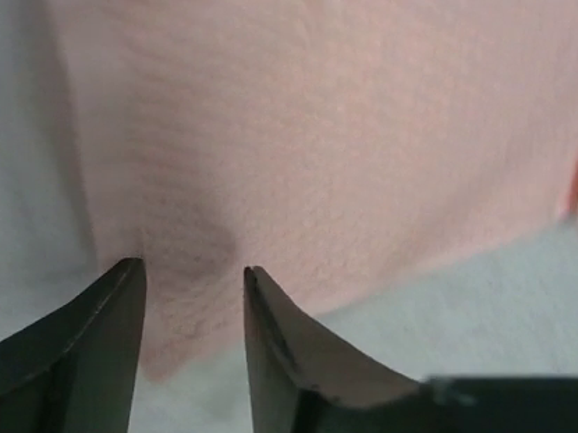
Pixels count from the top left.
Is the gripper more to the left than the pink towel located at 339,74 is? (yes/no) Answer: Yes.
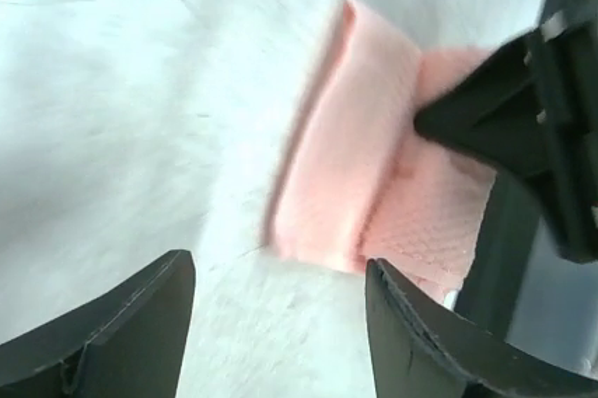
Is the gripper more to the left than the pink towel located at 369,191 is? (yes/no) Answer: Yes.
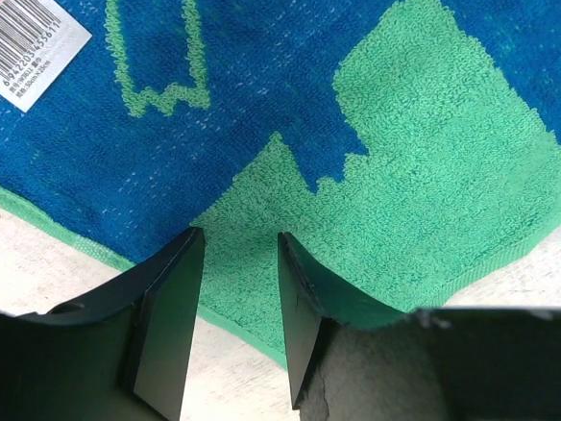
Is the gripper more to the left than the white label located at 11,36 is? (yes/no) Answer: No.
